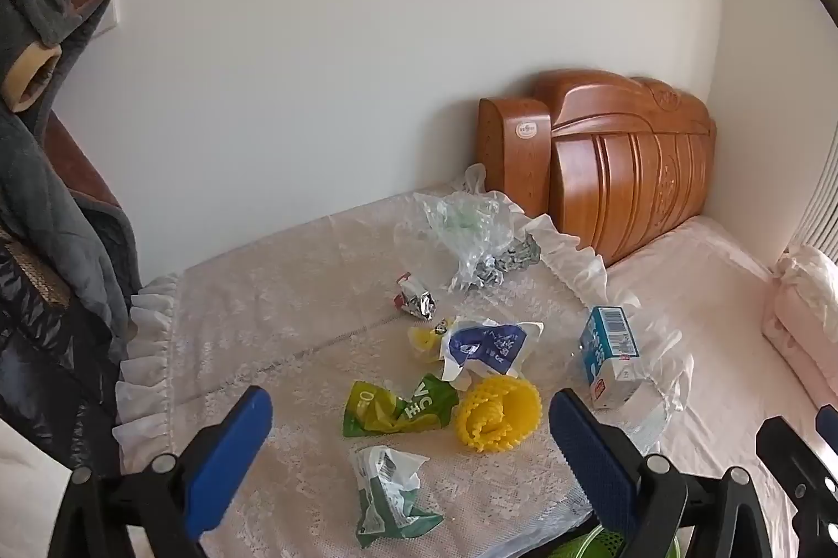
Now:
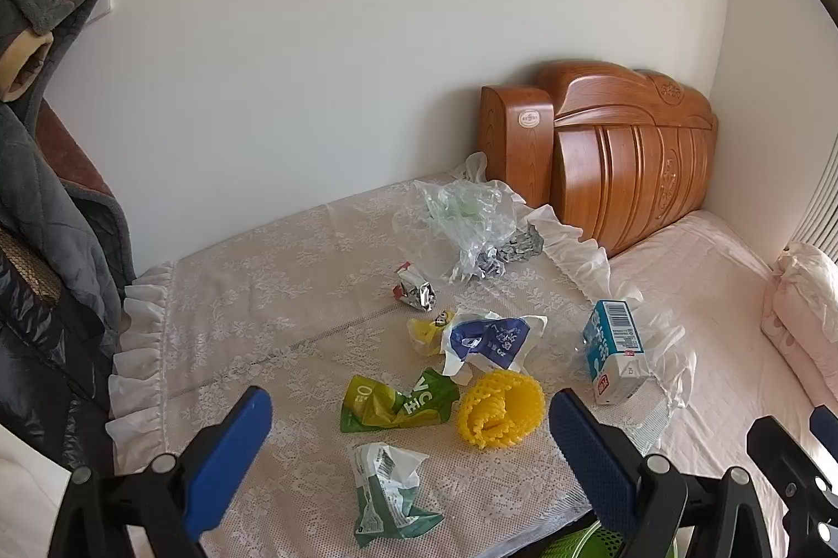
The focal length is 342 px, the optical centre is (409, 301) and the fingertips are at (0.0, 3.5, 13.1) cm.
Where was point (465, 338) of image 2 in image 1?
[464, 345]
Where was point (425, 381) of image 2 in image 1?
[426, 387]
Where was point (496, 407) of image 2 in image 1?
[493, 412]
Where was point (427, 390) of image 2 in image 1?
[427, 395]
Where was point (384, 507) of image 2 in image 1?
[386, 508]
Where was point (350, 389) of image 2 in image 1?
[352, 395]
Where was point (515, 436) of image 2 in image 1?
[513, 439]
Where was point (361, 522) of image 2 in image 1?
[363, 523]
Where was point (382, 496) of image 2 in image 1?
[384, 497]
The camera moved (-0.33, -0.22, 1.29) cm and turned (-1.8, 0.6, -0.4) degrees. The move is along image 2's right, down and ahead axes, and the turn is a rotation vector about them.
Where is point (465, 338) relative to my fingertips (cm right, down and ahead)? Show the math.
Same point in image 1: (464, 345)
Lens distortion: small
Corrected for the turn = (464, 345) rotated by (1.8, -0.6, 0.4) degrees = (460, 334)
Parallax in x = 460 - 465 = -5 px, too small to triangulate
Depth by eye ≈ 32.4 cm
Right of the camera = (x - centre x) · depth / focal length = (465 - 409) · 32.4 / 342 = 5.3 cm
Down from the camera = (y - centre y) · depth / focal length = (338 - 301) · 32.4 / 342 = 3.5 cm
Offset = (right, down, depth) - fingertips = (5.3, 3.5, 32.4) - (0.0, 3.5, 13.1) = (5.3, 0.0, 19.3) cm
Would the fingertips close on that exact spot? no
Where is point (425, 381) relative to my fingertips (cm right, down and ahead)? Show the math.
Same point in image 1: (426, 387)
Lens distortion: small
Corrected for the turn = (426, 387) rotated by (1.8, -0.6, 0.4) degrees = (422, 376)
Parallax in y = 376 - 381 = -5 px, too small to triangulate
Depth by eye ≈ 32.4 cm
Right of the camera ≈ 1.6 cm
Down from the camera ≈ 7.8 cm
Offset = (right, down, depth) - fingertips = (1.6, 7.8, 32.4) - (0.0, 3.5, 13.1) = (1.6, 4.3, 19.3) cm
Would the fingertips close on that exact spot? no
